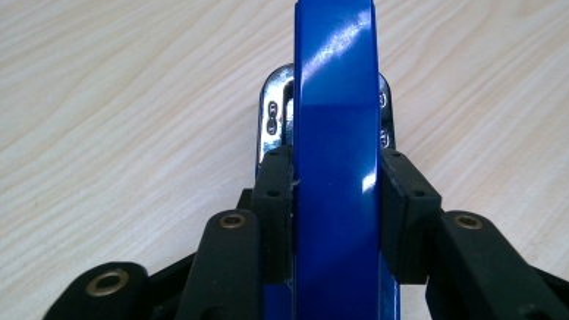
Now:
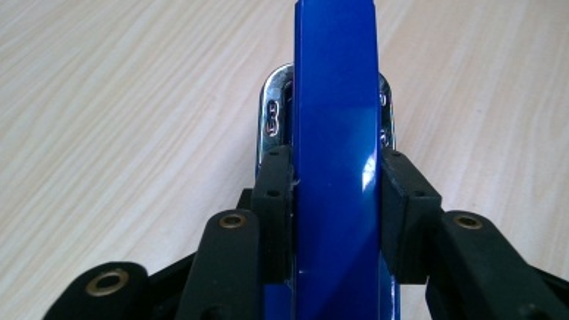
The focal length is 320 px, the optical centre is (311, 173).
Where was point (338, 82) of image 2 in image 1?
moved
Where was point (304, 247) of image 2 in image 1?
moved
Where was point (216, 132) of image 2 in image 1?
[410, 80]
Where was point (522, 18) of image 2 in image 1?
out of view
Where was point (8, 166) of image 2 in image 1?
[203, 47]
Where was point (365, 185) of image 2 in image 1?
moved
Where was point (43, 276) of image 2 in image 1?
[219, 161]
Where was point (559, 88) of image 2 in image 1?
out of view
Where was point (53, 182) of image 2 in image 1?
[242, 75]
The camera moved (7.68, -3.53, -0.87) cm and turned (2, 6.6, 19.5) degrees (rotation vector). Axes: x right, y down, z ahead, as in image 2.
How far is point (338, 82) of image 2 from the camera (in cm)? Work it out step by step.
Same point in image 1: it moved, so can't triangulate
Estimated depth ≈ 9.5 cm
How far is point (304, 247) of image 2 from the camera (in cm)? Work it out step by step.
Same point in image 1: it moved, so can't triangulate
Estimated depth ≈ 8.9 cm
